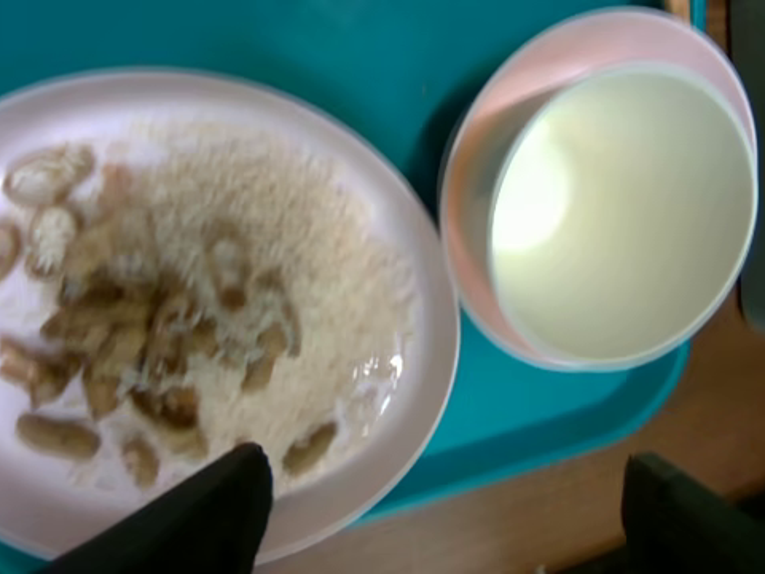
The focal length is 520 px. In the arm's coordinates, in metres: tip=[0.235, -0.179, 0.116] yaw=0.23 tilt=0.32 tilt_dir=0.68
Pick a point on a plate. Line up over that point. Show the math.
Plate: pixel (7, 488)
Going straight down, the gripper lands at: (362, 286)
Offset right in the image ≈ -0.130 m
Offset up in the image ≈ -0.066 m
Image right, in the arm's axes = (cos(yaw), sin(yaw)) = (cos(0.23), sin(0.23)) = (0.974, 0.228)
Image up, in the arm's axes = (-sin(yaw), cos(yaw)) = (-0.228, 0.974)
Move = offset right × image right + offset up × image up = -0.130 × (0.974, 0.228) + (-0.066) × (-0.228, 0.974) = (-0.112, -0.094) m
Goal = tip + move = (0.235, -0.179) + (-0.112, -0.094) = (0.123, -0.273) m
Distance to move = √((-0.112)² + (-0.094)²) = 0.146 m
Already lined up (within 0.02 m)? 0.146 ≥ 0.02, so no
